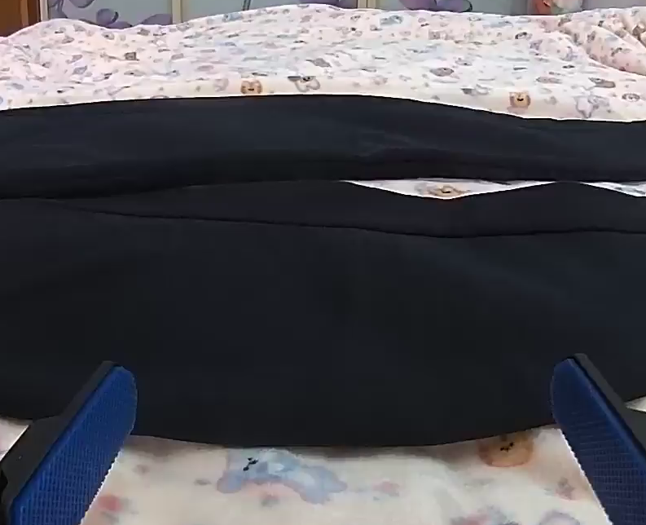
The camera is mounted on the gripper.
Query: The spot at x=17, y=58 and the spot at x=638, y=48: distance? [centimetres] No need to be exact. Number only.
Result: 124
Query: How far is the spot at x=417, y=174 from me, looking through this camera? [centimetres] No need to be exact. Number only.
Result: 34
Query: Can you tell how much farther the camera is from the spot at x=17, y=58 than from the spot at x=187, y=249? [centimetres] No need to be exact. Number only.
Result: 53
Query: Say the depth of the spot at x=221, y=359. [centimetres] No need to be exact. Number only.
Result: 20
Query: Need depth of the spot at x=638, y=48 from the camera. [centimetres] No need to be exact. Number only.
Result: 80
